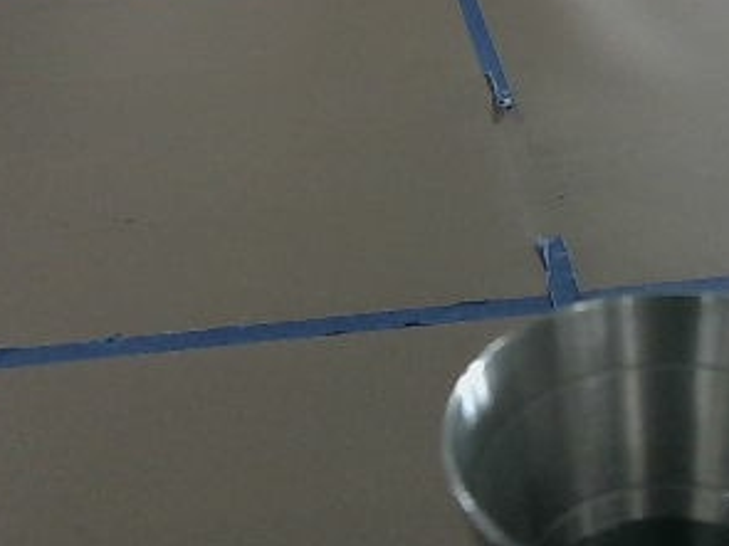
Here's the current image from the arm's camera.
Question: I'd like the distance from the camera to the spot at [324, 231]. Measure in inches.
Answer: 16.0 in

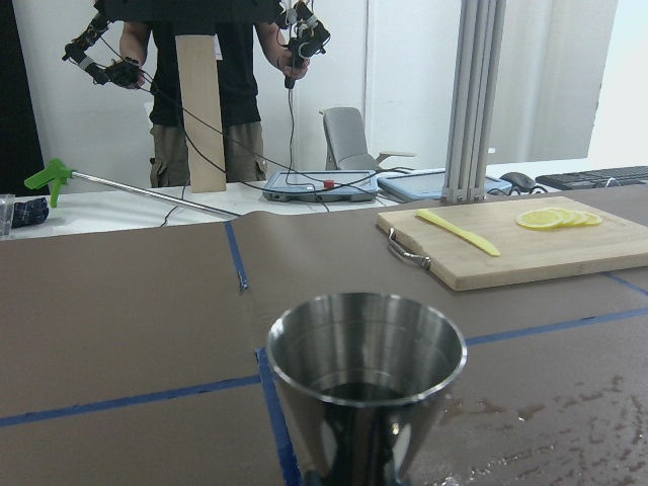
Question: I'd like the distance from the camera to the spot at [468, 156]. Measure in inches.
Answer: 29.7 in

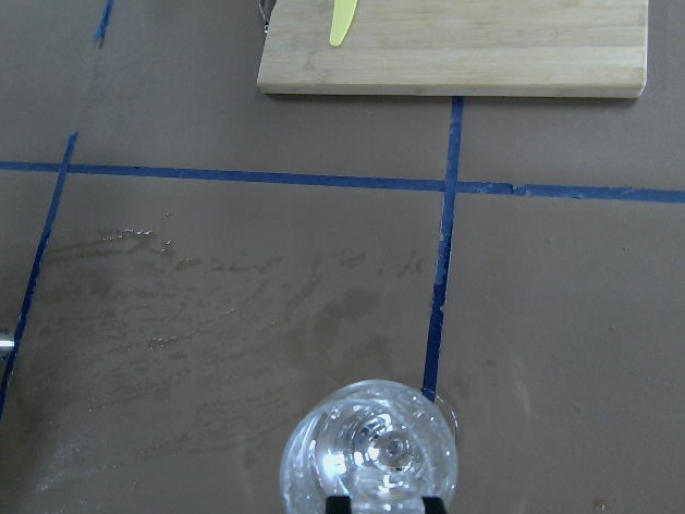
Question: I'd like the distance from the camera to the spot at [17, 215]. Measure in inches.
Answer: 20.9 in

